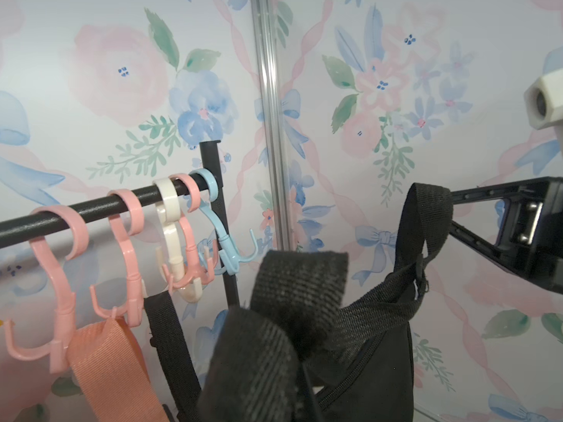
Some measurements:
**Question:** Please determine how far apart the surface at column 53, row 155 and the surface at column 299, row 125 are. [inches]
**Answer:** Around 18.5 in

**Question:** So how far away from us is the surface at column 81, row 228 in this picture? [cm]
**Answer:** Around 18.5 cm

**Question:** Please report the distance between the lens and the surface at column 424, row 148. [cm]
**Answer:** Around 46.9 cm

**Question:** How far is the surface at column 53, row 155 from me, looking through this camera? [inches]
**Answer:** Around 14.4 in

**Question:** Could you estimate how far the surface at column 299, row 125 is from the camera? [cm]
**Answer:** Around 63.5 cm

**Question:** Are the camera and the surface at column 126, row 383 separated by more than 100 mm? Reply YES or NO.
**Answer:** YES

